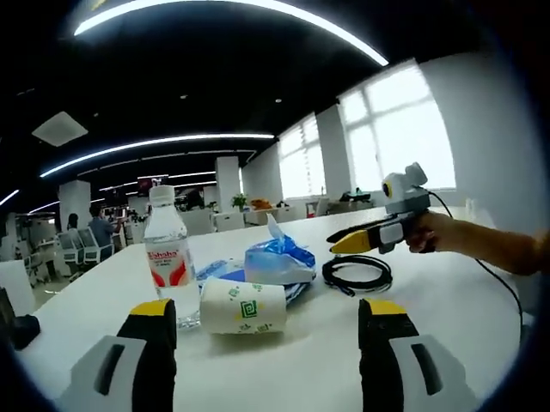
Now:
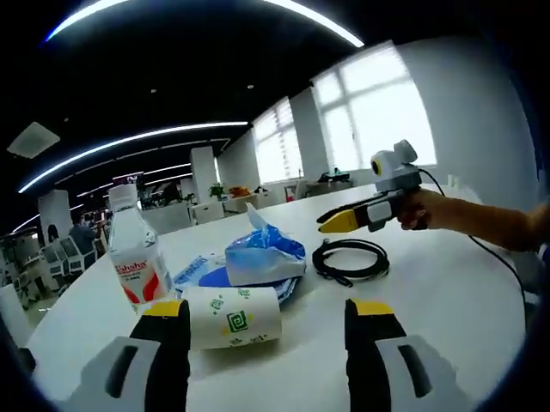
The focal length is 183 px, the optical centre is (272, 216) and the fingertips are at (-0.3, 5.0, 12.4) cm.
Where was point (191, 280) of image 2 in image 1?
[209, 278]
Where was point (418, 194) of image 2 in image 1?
[426, 216]
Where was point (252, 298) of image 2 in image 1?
[263, 291]
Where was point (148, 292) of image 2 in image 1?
[174, 278]
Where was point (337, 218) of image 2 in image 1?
[350, 238]
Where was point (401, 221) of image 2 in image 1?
[410, 243]
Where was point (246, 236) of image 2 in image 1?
[264, 243]
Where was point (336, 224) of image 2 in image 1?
[348, 245]
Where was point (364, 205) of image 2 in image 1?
[377, 226]
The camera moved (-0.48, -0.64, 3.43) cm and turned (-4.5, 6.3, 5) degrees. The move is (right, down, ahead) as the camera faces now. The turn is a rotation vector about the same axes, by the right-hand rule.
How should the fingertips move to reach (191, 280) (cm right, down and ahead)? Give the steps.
Match in image 1: (209, 278)
Lens distortion: too large to triangulate
Estimated depth ≈ 28.0 cm
Right of the camera ≈ -14.1 cm
Down from the camera ≈ 10.9 cm
Offset = (right, down, depth) - fingertips = (-14.1, 10.9, 28.0) - (-0.3, 5.0, 12.4) = (-13.8, 5.9, 15.6) cm
If I closed now, would that point be between the fingertips? no
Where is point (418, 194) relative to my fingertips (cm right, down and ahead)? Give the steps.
Match in image 1: (426, 216)
Lens distortion: too large to triangulate
Estimated depth ≈ 20.8 cm
Right of the camera ≈ 21.8 cm
Down from the camera ≈ -3.4 cm
Offset = (right, down, depth) - fingertips = (21.8, -3.4, 20.8) - (-0.3, 5.0, 12.4) = (22.1, -8.4, 8.4) cm
If I closed now, would that point be between the fingertips? no
